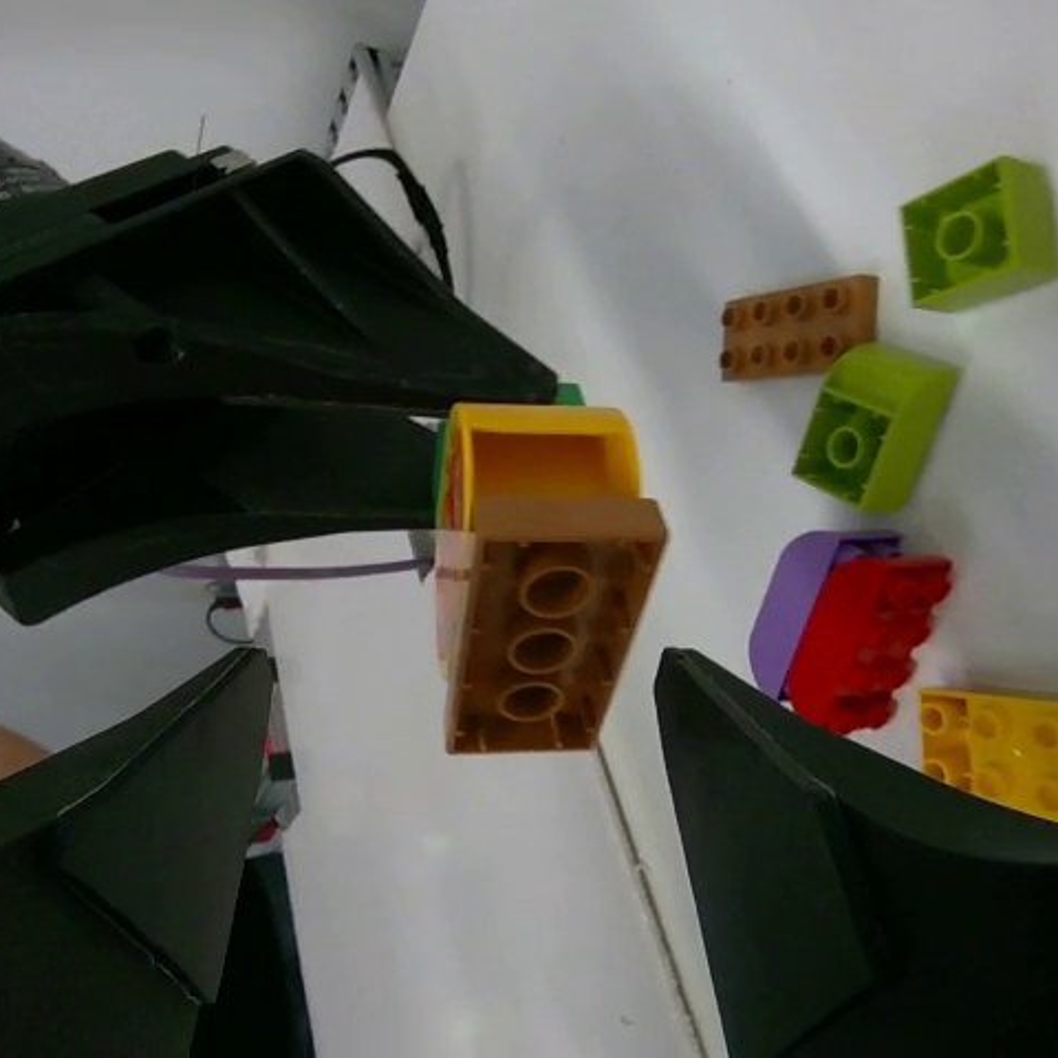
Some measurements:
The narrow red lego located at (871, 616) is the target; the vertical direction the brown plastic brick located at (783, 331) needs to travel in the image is down.
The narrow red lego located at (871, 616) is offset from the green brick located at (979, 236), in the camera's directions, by 1.9 cm left, 10.6 cm down and 2.4 cm forward.
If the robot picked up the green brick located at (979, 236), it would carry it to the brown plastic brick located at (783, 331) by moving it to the left in the frame.
